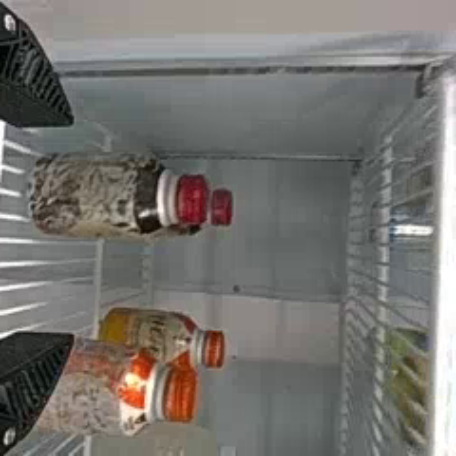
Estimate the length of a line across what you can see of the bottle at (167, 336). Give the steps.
True size ≈ 12.7 cm
Endpoints: (107, 317), (223, 355)
Size in pixels = √((223 - 107)² + (355 - 317)²) = 122 px
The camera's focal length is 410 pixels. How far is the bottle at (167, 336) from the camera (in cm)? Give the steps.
Depth = focal length × true size / size in pixels = 410 × 12.7 / 122 = 42.7 cm
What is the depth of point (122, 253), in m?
0.564
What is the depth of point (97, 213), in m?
0.293
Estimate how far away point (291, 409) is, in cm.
55.5
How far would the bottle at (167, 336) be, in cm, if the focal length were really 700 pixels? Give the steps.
Depth = focal length × true size / size in pixels = 700 × 12.7 / 122 = 72.9 cm
